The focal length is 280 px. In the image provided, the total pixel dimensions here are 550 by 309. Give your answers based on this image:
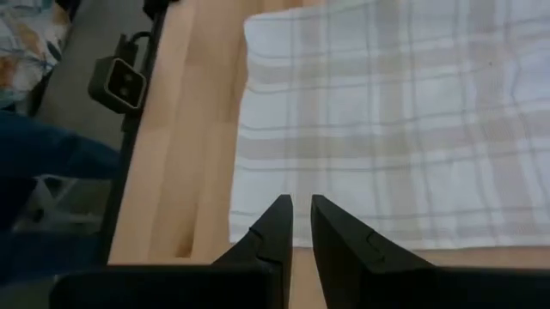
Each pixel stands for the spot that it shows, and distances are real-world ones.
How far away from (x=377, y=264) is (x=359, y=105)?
0.688 ft

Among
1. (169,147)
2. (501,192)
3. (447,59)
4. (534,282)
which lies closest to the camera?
(534,282)

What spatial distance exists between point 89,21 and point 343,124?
2094 millimetres

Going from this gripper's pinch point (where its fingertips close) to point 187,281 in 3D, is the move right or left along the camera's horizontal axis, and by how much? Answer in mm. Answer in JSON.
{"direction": "left", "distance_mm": 22}

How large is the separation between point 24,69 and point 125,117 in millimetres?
1857

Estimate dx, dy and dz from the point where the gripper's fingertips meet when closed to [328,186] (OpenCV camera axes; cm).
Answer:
(3.4, 0.8, 12.4)

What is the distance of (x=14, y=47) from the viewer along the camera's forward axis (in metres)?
1.57

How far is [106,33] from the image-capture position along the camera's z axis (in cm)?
164.1

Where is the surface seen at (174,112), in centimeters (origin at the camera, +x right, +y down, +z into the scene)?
(-11.3, -4.7, 30.9)

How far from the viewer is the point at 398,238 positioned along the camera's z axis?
207 mm

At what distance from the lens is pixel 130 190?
29.2cm

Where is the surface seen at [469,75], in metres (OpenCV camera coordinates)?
(0.162, -0.066, 0.230)

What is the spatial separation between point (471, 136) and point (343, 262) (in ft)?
0.67

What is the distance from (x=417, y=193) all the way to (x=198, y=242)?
0.623 feet

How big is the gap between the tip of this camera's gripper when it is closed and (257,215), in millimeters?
140

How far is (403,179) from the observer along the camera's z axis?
0.22 meters

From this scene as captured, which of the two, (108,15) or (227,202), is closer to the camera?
(227,202)

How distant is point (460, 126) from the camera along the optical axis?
8.65 inches

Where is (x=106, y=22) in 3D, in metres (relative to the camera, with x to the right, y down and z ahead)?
(-1.035, -0.810, 1.682)

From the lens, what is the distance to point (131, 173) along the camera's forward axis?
11.77 inches

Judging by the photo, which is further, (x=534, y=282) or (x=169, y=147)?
(x=169, y=147)

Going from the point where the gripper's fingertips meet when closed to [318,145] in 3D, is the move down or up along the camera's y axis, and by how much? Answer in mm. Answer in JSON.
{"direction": "up", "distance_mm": 27}

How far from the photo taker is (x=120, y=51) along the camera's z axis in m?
0.32

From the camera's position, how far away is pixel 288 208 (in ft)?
0.29

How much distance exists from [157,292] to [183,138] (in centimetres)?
27.4

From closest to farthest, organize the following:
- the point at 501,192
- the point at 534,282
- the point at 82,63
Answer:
the point at 534,282 → the point at 501,192 → the point at 82,63
